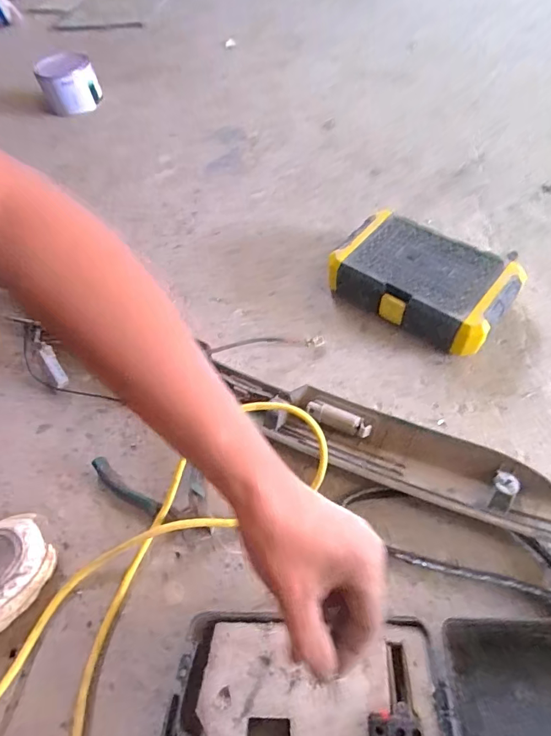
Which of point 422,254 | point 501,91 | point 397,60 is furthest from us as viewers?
point 397,60

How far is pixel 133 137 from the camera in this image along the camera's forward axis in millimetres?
948

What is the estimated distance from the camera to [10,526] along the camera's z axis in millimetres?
442

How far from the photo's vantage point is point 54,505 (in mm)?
498

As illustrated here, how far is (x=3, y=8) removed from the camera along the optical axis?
1.58 meters

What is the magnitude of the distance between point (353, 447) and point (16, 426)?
0.45 meters

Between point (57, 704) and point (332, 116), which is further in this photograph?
point (332, 116)

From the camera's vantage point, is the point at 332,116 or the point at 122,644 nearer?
the point at 122,644

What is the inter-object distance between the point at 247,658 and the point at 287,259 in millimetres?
542

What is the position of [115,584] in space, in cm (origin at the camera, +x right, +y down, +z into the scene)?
(-16.7, 22.6, 43.6)

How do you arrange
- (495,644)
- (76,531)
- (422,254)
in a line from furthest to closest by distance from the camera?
1. (422,254)
2. (76,531)
3. (495,644)

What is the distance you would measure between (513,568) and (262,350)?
1.256 ft

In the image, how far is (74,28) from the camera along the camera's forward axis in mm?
1424

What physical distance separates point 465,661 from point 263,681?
17.9 cm

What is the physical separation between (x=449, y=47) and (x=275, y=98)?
1.636ft

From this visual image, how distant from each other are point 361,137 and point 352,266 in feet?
1.58

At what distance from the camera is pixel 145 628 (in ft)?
1.38

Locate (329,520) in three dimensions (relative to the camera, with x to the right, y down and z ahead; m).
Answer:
(0.033, 0.093, 0.255)

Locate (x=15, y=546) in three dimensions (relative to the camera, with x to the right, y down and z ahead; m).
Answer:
(-0.265, 0.182, 0.424)

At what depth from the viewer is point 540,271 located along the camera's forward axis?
630 mm

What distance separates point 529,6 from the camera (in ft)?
3.97

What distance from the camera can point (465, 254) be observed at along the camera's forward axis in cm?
57.9
